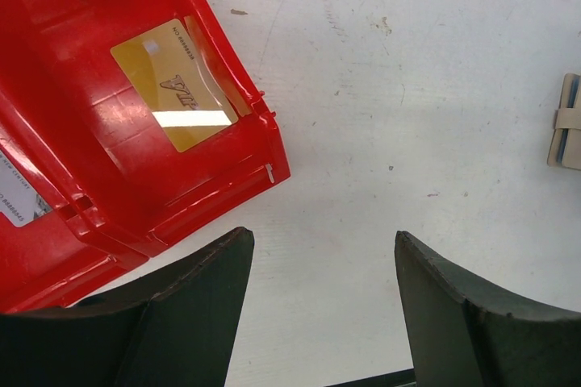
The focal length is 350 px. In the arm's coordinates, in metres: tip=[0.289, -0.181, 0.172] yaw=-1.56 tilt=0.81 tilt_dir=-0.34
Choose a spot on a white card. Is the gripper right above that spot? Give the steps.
White card: pixel (14, 197)
Going straight down, the gripper lands at: (266, 192)
Offset right in the picture ≈ -0.180 m
Offset up in the picture ≈ 0.003 m
Picture right, in the arm's axes = (cos(yaw), sin(yaw)) = (cos(-1.56), sin(-1.56)) = (0.011, -1.000)
Picture up, in the arm's axes = (-sin(yaw), cos(yaw)) = (1.000, 0.011)
Move = offset right × picture right + offset up × picture up = -0.180 × (0.011, -1.000) + 0.003 × (1.000, 0.011) = (0.001, 0.180) m
New position = tip + move = (0.289, -0.181) + (0.001, 0.180) = (0.290, -0.001) m
Distance to move = √(0.001² + 0.180²) = 0.180 m
Lined up (within 0.02 m)? 0.180 ≥ 0.02, so no
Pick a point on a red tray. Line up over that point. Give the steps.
Red tray: pixel (114, 185)
Going straight down, the gripper lands at: (266, 192)
Offset right in the picture ≈ -0.109 m
Offset up in the picture ≈ 0.012 m
Picture right, in the arm's axes = (cos(yaw), sin(yaw)) = (cos(-1.56), sin(-1.56)) = (0.011, -1.000)
Picture up, in the arm's axes = (-sin(yaw), cos(yaw)) = (1.000, 0.011)
Move = offset right × picture right + offset up × picture up = -0.109 × (0.011, -1.000) + 0.012 × (1.000, 0.011) = (0.011, 0.109) m
New position = tip + move = (0.289, -0.181) + (0.011, 0.109) = (0.300, -0.072) m
Distance to move = √(0.011² + 0.109²) = 0.110 m
Lined up already (within 0.02 m)? 0.110 ≥ 0.02, so no
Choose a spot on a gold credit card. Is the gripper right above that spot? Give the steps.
Gold credit card: pixel (173, 85)
Going straight down, the gripper lands at: (266, 192)
Offset right in the picture ≈ -0.070 m
Offset up in the picture ≈ 0.086 m
Picture right, in the arm's axes = (cos(yaw), sin(yaw)) = (cos(-1.56), sin(-1.56)) = (0.011, -1.000)
Picture up, in the arm's axes = (-sin(yaw), cos(yaw)) = (1.000, 0.011)
Move = offset right × picture right + offset up × picture up = -0.070 × (0.011, -1.000) + 0.086 × (1.000, 0.011) = (0.085, 0.071) m
New position = tip + move = (0.289, -0.181) + (0.085, 0.071) = (0.374, -0.110) m
Distance to move = √(0.085² + 0.071²) = 0.111 m
Lined up (within 0.02 m)? 0.111 ≥ 0.02, so no
